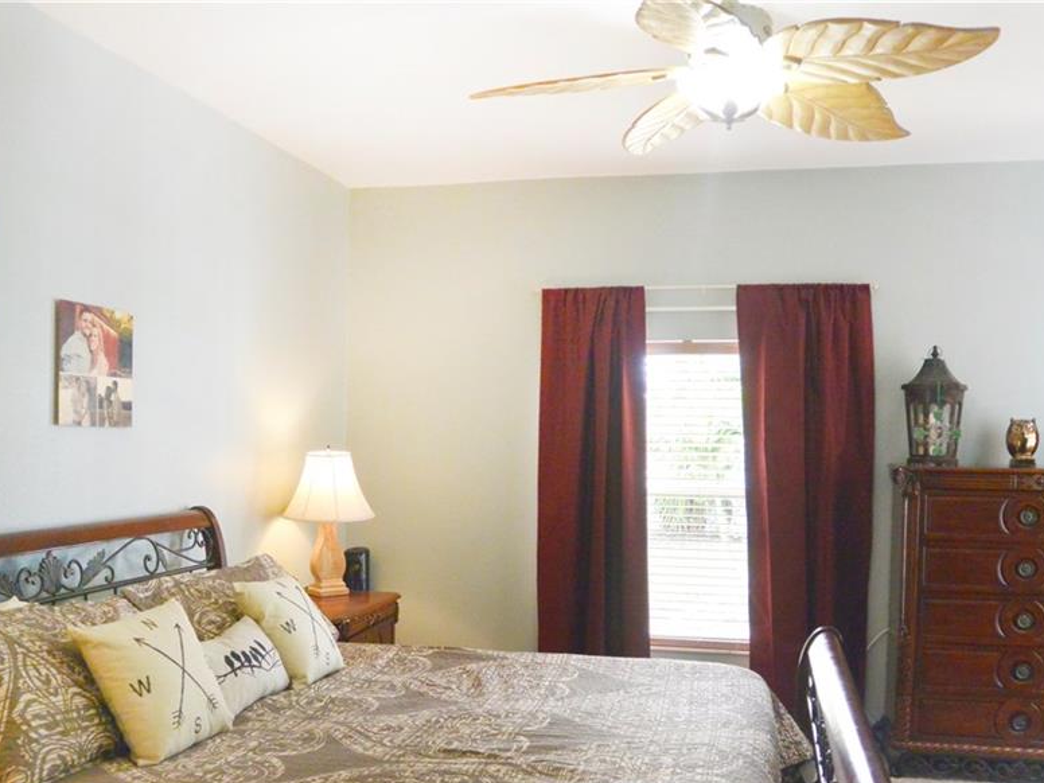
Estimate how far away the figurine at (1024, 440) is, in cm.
475.1
